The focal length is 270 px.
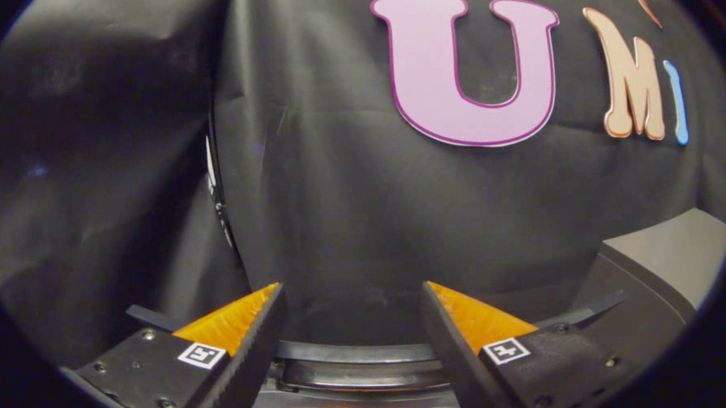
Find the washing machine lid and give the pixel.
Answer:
(360, 370)

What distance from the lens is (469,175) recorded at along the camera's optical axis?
35.8 centimetres

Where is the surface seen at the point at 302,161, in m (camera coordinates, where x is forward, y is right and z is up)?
(0.368, -0.087, 0.069)

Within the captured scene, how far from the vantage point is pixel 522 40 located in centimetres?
26.5

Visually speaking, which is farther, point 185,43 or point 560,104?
point 560,104

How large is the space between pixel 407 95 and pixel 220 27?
31.2cm

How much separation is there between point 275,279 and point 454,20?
531mm

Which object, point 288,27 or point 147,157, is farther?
point 288,27

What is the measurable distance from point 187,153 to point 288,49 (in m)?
0.23

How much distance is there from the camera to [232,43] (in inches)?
11.01

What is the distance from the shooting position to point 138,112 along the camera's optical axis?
0.680 ft

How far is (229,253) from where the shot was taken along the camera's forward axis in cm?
36.8

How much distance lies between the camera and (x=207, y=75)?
28.8cm

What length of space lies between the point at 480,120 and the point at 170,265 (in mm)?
493

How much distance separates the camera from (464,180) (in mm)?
361

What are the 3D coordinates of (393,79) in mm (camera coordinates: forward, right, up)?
(333, 43, 199)

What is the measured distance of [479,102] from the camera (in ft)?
1.05
